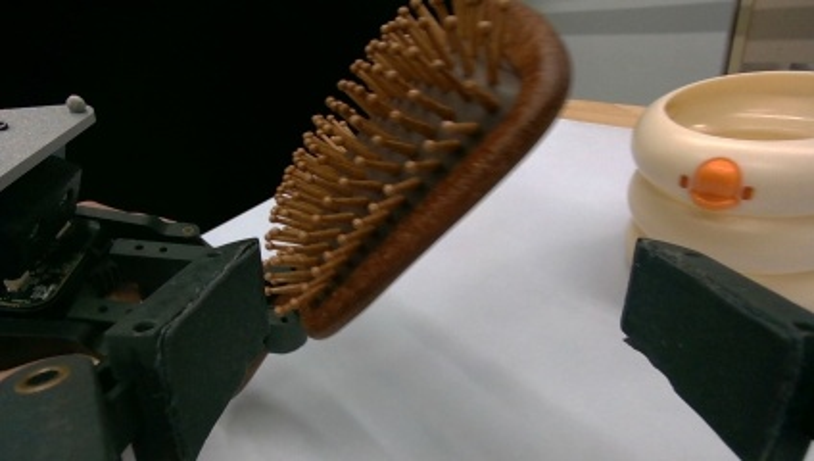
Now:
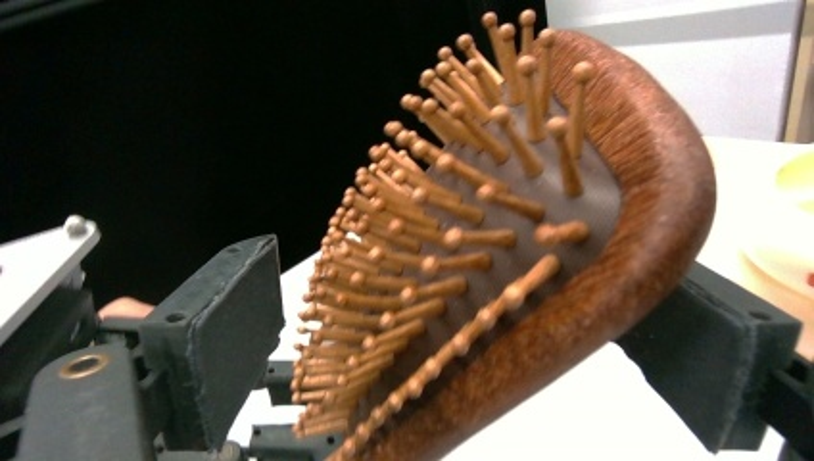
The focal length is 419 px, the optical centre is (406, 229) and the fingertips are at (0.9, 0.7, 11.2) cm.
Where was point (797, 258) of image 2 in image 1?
[676, 164]
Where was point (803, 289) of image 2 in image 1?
[678, 192]
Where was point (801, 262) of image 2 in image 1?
[678, 166]
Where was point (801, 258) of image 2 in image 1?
[679, 164]
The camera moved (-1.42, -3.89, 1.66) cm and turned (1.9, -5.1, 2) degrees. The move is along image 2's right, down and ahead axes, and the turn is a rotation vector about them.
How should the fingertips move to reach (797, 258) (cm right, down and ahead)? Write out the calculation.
In image 1: (676, 164)
Lens distortion: small
With the camera's turn undone = (676, 164) rotated by (-1.9, 5.1, -2) degrees = (728, 164)
Parallax in y = 164 - 258 = -94 px
Pixels from centre = 164 - 229 = -65 px
Depth = (focal length × move down - pixels from centre × move ahead) / parallax = (419 × (-3.89) - (-65) × 1.66) / (-94) = (-1629.91 - (-107.9)) / (-94) = -1522.01 / (-94) = 16.2 cm
Right of the camera ≈ 15.3 cm
Down from the camera ≈ 1.1 cm
Offset = (right, down, depth) - fingertips = (15.3, 1.1, 16.2) - (0.9, 0.7, 11.2) = (14.4, 0.4, 5.0) cm
Is that point where the fingertips would close? no
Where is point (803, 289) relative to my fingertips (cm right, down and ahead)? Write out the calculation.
In image 1: (678, 192)
Lens distortion: small
With the camera's turn undone = (678, 192) rotated by (-1.9, 5.1, -2) degrees = (732, 193)
Parallax in y = 193 - 289 = -96 px
Pixels from centre = 193 - 229 = -36 px
Depth = (focal length × move down - pixels from centre × move ahead) / parallax = (419 × (-3.89) - (-36) × 1.66) / (-96) = (-1629.91 - (-59.76)) / (-96) = -1570.15 / (-96) = 16.4 cm
Right of the camera ≈ 15.7 cm
Down from the camera ≈ 2.3 cm
Offset = (right, down, depth) - fingertips = (15.7, 2.3, 16.4) - (0.9, 0.7, 11.2) = (14.8, 1.6, 5.2) cm
Is that point where the fingertips would close? no
